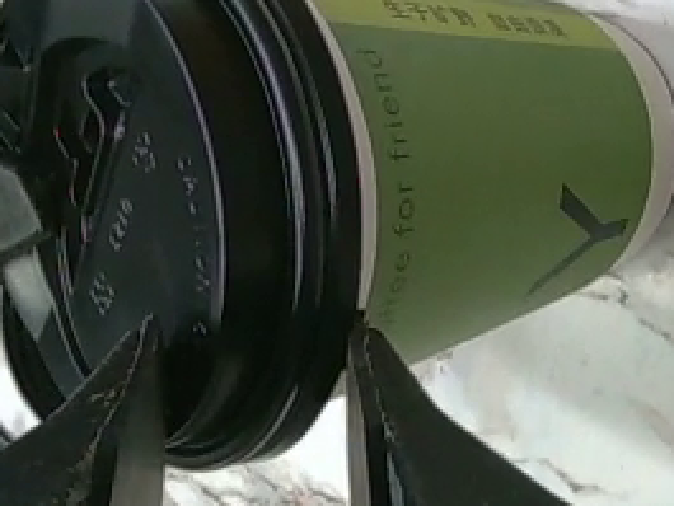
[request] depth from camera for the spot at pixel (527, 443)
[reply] 0.254 meters
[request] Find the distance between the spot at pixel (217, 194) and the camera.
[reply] 0.128 meters
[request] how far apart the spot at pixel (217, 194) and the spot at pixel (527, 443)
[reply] 0.151 meters
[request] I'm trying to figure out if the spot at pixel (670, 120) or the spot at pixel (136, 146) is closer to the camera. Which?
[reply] The spot at pixel (136, 146)
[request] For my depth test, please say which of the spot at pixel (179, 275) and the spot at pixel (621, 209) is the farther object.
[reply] The spot at pixel (621, 209)
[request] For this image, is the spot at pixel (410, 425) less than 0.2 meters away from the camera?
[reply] Yes
